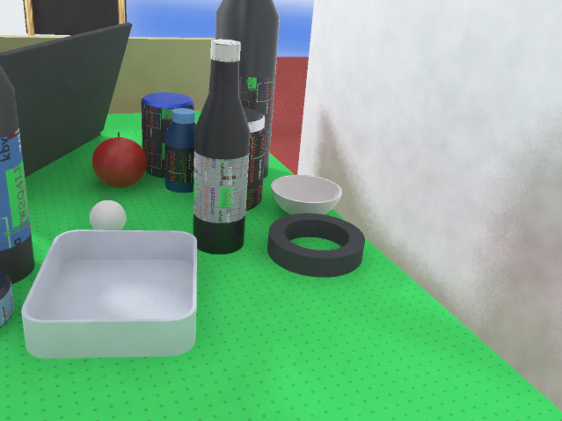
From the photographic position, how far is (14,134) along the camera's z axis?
0.539 m

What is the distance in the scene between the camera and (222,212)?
644mm

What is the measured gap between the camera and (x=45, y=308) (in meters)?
0.545

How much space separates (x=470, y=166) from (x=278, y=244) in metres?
0.340

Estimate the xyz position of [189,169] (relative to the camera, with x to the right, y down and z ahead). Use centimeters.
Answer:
(-12.5, -5.6, 80.1)

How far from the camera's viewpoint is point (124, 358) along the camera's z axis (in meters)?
0.496

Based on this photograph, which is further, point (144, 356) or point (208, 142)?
point (208, 142)

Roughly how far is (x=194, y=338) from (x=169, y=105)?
39.8 cm

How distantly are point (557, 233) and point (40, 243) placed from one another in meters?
0.603

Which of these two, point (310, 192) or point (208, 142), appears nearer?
point (208, 142)

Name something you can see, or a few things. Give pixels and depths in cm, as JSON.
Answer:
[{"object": "tray", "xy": [113, 291], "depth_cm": 57.8}, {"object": "ball", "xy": [107, 216], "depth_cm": 66.3}, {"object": "bowl", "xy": [305, 192], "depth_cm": 81.4}, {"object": "bottle", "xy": [180, 151], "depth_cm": 78.7}]

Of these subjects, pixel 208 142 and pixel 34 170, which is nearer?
pixel 208 142

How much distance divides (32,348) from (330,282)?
298mm

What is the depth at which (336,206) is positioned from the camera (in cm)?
120.4

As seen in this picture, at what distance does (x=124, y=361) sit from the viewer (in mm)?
492

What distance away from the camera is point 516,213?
2.485ft

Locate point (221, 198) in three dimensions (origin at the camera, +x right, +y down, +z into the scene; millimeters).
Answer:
(-65, -13, 636)

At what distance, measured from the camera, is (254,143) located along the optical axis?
73.3 cm
